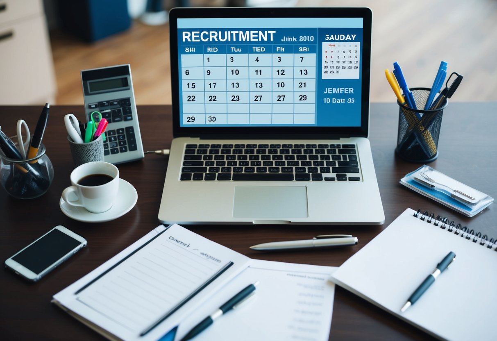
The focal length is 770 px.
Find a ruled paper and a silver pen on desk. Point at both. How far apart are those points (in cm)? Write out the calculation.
Ruled paper: at (154, 280), depth ≈ 99.2 cm
Silver pen on desk: at (308, 242), depth ≈ 104.0 cm
Offset in the image plane ≈ 20.8 cm
Depth offset = 104.0 − 99.2 = 4.8 cm
Straight-line distance = √(offset in the image plane² + depth offset²) = √(20.8² + 4.8²) = 21.3 cm
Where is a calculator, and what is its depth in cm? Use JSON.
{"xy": [114, 111], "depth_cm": 120.3}
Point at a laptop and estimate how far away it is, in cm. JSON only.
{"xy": [270, 117], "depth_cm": 121.3}
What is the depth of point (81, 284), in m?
0.988
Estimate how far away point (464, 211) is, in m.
1.101
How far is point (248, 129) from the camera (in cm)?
121.8
